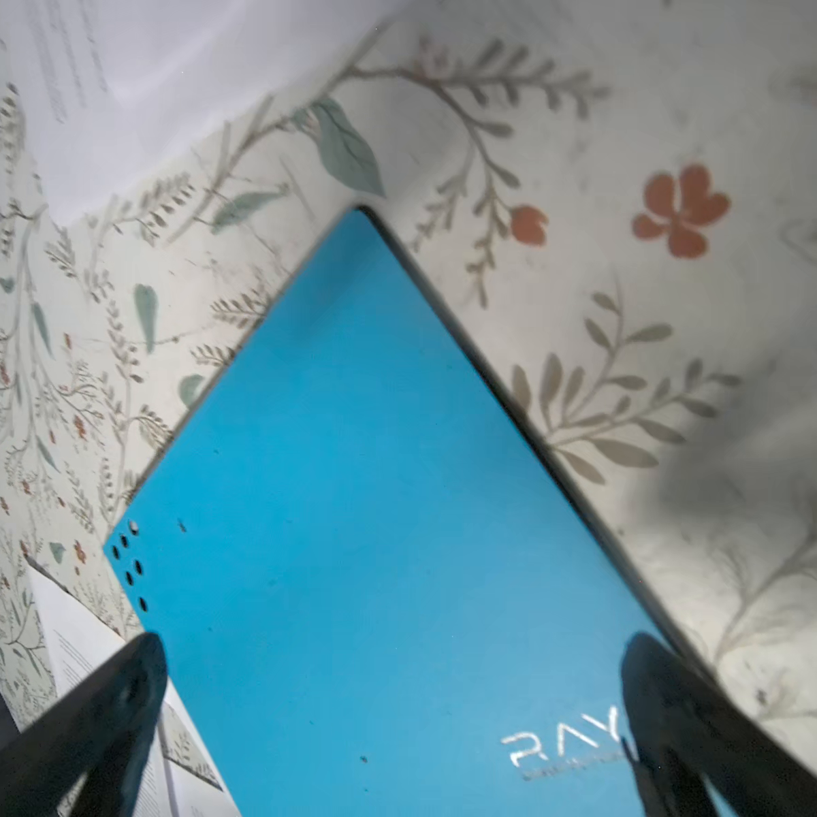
For the fingers to line up with the blue cover near (394, 611), the hand should shift 0.001 m right.
In the pointing direction, the distance still to close between the jaws and the blue cover near (394, 611) is 0.046 m.
